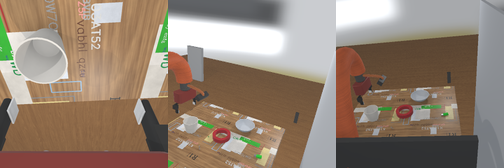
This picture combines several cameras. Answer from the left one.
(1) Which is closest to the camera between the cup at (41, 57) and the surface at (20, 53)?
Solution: the surface at (20, 53)
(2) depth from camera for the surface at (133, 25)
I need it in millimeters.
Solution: around 310 millimeters
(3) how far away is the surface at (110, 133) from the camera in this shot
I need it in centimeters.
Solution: around 214.5 centimeters
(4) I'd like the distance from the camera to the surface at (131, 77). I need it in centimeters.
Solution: around 39.0 centimeters
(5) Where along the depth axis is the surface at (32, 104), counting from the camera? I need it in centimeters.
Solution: around 174.1 centimeters
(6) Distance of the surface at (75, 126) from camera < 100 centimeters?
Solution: no
